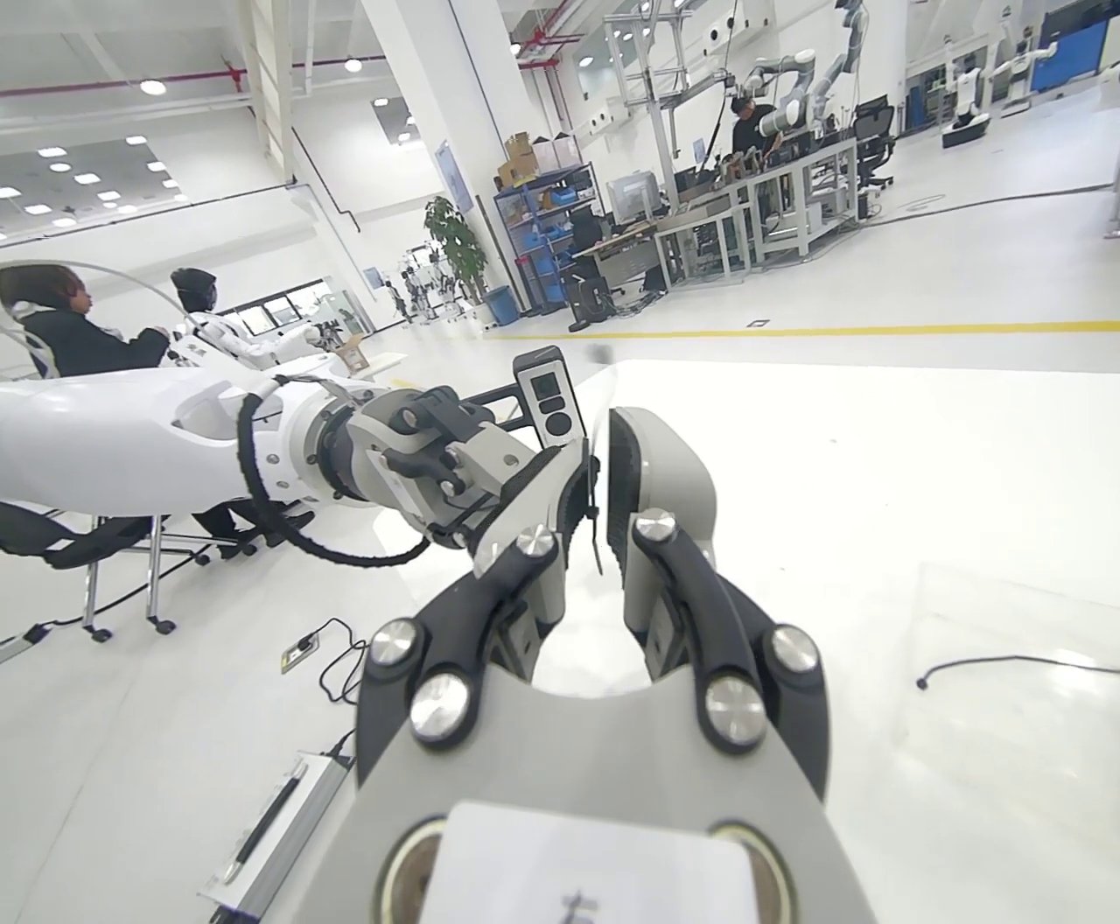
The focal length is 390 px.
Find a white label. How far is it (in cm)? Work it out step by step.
Location: (503, 864)
Endpoints: (437, 863), (749, 863)
Apparent size = 749 - 437 = 312 px
Actual size ≈ 3.6 cm
Distance from the camera = focal length × actual size / apparent size = 390 × 3.6 / 312 = 4.5 cm
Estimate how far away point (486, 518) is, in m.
0.166
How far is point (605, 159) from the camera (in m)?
5.458
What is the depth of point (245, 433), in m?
0.176
